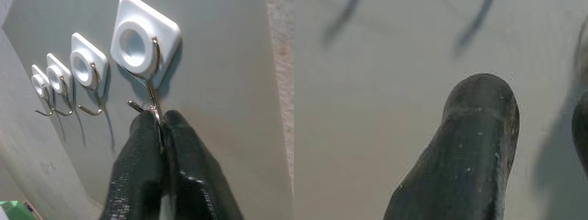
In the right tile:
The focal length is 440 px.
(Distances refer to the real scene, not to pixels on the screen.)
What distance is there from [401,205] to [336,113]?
16.7 cm

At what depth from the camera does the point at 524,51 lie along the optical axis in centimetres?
21.5

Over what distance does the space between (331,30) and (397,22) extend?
0.101 feet

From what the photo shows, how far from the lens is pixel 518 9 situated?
0.208 metres

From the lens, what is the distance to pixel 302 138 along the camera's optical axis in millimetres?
234

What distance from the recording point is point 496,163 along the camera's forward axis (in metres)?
0.069

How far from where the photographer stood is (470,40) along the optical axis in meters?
0.214

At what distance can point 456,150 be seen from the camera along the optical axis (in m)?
0.070

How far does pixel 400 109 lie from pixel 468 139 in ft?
0.516

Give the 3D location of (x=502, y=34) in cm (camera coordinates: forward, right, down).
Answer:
(21.2, 3.0, -3.7)

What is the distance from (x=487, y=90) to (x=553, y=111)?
5.63 inches

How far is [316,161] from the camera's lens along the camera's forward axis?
23.9 cm

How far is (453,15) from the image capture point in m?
0.210

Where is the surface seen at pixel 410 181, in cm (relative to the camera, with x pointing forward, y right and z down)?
(7.1, -0.4, 1.1)

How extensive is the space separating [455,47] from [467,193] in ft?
0.520

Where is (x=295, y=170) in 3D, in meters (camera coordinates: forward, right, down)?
(0.241, -0.072, 0.030)

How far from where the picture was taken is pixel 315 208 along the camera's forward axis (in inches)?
9.84

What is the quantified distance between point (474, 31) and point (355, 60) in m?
0.058
